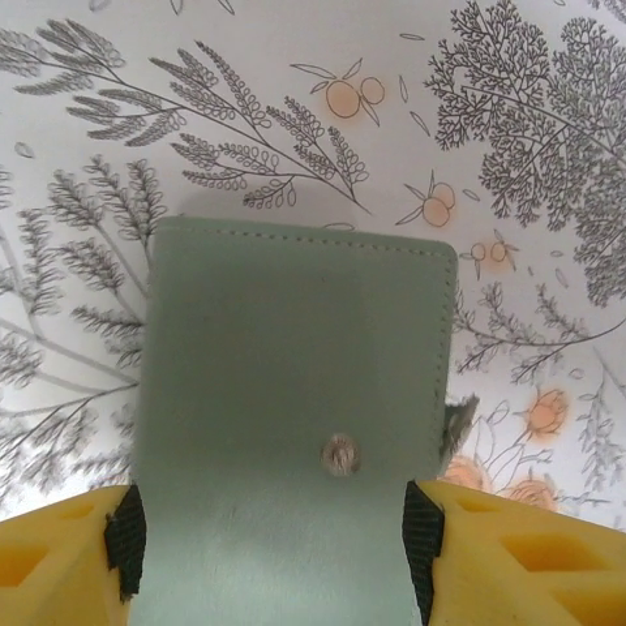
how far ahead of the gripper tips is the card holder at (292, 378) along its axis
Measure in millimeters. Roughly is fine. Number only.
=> 32
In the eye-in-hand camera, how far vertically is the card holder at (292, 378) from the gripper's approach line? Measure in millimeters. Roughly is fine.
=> up: 7
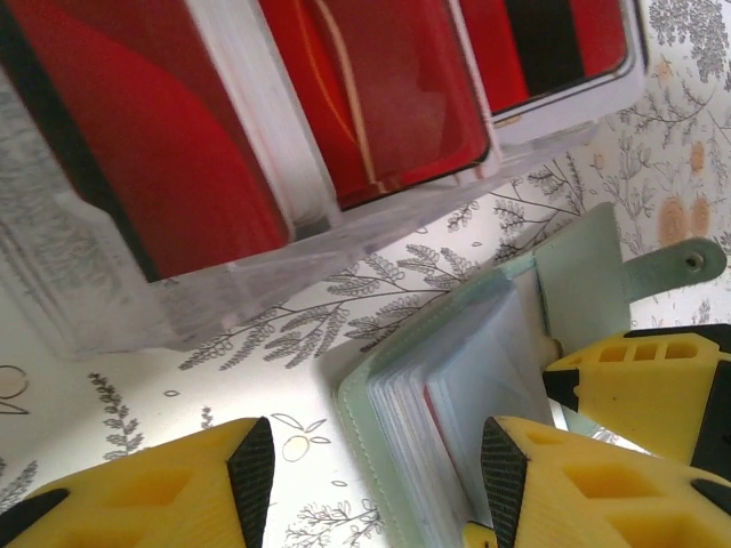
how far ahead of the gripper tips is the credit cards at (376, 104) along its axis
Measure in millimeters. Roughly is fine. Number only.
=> 16
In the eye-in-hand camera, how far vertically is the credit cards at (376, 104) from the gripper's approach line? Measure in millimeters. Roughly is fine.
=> up: 65
